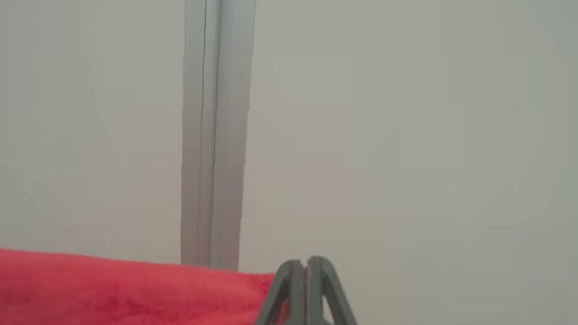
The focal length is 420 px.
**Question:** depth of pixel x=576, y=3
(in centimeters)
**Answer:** roughly 30.4 centimetres

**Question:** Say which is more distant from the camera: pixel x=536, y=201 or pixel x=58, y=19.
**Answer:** pixel x=58, y=19

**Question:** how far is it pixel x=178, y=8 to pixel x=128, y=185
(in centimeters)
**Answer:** roughly 16.9 centimetres

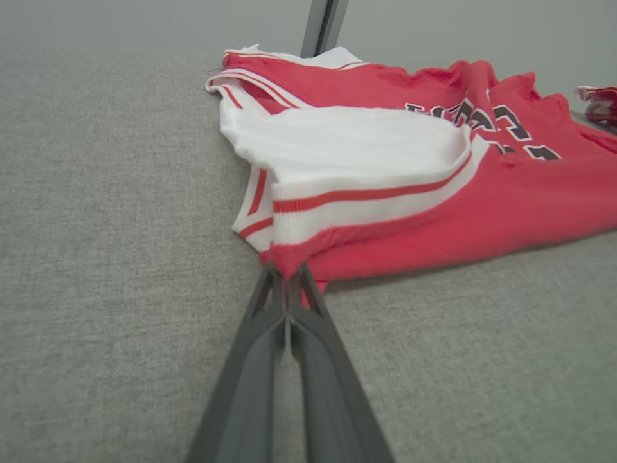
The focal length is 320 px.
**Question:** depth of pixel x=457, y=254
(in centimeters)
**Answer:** roughly 14.4 centimetres

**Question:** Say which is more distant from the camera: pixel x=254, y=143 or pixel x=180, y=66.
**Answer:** pixel x=180, y=66

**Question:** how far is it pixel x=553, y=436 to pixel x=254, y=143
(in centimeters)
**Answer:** roughly 16.9 centimetres

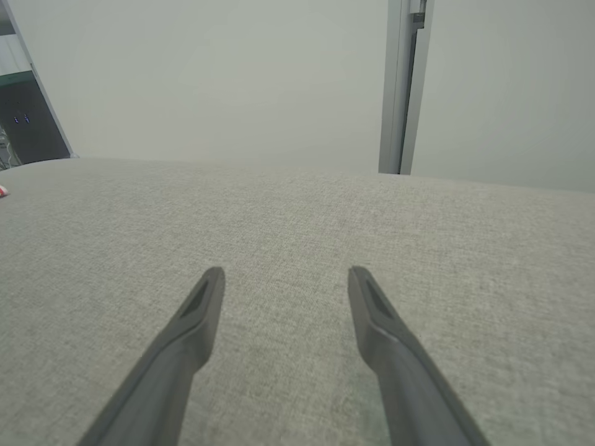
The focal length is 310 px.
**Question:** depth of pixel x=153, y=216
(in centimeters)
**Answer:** roughly 21.7 centimetres

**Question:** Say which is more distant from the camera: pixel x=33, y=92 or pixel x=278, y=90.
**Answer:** pixel x=33, y=92

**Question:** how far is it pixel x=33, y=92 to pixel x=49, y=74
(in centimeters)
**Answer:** roughly 83.0 centimetres

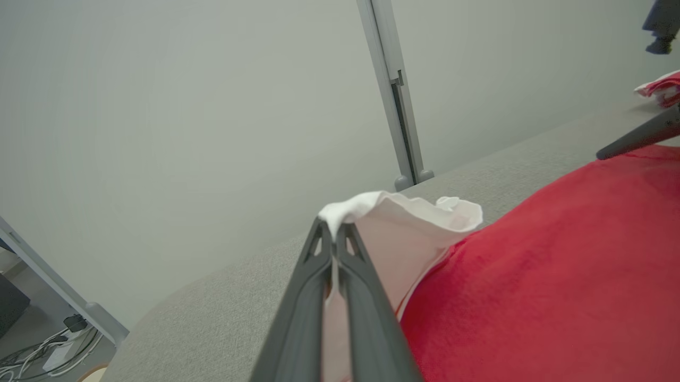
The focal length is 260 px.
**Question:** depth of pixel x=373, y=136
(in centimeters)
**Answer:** roughly 65.5 centimetres

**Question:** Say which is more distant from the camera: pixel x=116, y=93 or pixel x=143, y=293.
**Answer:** pixel x=143, y=293

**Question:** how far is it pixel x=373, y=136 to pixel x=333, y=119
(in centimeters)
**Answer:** roughly 11.1 centimetres

